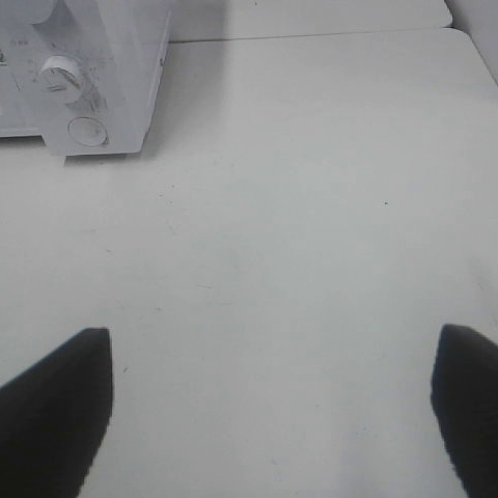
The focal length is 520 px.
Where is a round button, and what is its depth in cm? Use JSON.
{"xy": [87, 132], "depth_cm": 50.6}
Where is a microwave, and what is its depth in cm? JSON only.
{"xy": [66, 72], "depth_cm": 43.9}
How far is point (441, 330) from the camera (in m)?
0.393
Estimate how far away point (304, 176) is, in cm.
51.8
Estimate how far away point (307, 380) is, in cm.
37.5
